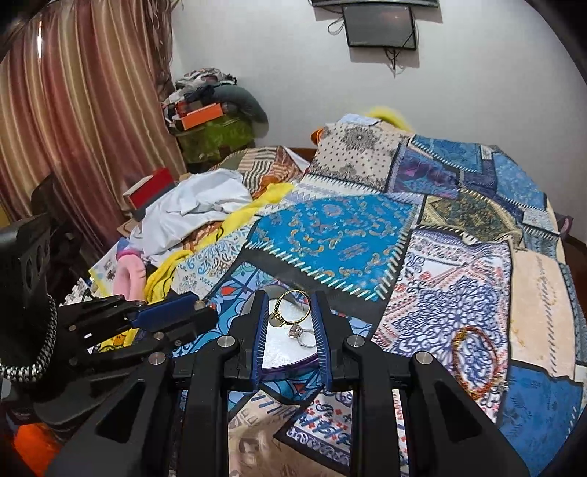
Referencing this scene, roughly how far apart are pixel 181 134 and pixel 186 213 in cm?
108.6

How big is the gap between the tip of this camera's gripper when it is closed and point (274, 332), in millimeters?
102

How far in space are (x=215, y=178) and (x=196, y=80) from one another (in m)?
1.02

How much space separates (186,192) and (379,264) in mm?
753

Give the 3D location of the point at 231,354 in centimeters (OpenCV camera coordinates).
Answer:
(-1.9, 3.9, 7.2)

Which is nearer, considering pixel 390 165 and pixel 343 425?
pixel 343 425

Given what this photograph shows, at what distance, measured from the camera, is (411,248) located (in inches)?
10.89

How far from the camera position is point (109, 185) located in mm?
1251

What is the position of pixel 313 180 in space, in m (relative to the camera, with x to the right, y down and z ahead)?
(0.072, -0.168, 0.589)

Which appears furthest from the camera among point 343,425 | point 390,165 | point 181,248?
point 181,248

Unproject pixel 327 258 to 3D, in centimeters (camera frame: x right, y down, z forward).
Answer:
(5.5, 2.1, 30.5)

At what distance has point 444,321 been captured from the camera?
0.16 metres

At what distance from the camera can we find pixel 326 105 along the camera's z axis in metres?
1.30

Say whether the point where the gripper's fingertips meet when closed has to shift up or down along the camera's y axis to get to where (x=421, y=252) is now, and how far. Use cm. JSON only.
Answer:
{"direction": "up", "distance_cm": 2.3}

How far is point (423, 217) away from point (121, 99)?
1.98m

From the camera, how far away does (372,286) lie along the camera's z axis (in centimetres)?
25.9

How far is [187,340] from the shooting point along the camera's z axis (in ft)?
0.42

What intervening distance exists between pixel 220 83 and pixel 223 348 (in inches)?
68.50

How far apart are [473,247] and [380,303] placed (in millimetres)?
178

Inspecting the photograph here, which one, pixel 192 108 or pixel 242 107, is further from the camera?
pixel 242 107

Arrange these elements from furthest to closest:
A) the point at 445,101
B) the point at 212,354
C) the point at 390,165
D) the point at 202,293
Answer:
the point at 445,101
the point at 390,165
the point at 202,293
the point at 212,354

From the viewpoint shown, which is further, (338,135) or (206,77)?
(206,77)

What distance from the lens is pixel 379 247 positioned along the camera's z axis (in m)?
0.29

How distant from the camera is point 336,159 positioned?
57.3 cm

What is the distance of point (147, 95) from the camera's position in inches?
48.70

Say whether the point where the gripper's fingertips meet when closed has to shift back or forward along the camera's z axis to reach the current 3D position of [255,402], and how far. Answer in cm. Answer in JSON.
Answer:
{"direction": "forward", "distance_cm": 4.3}

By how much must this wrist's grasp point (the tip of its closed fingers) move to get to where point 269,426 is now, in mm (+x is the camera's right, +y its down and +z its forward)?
(-14, 107, 5)
